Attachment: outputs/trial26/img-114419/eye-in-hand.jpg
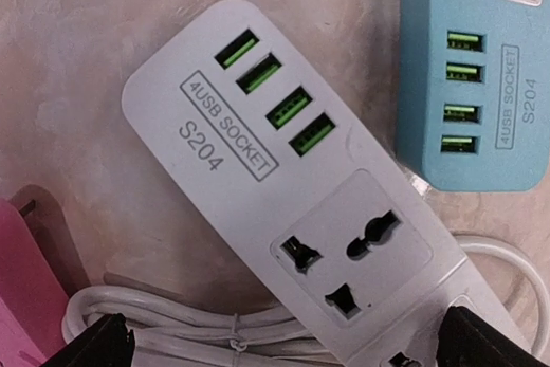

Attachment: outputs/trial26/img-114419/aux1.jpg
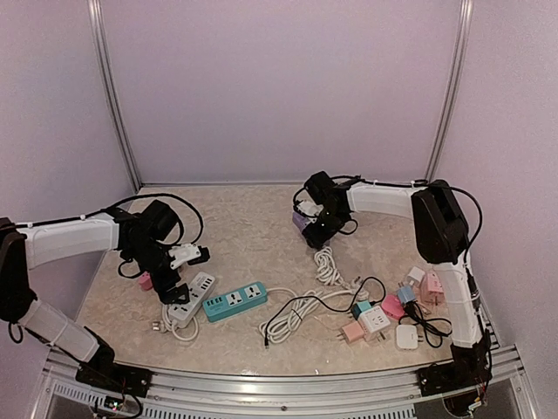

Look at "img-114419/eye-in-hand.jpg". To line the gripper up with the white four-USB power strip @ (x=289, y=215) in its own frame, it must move 3 cm up.
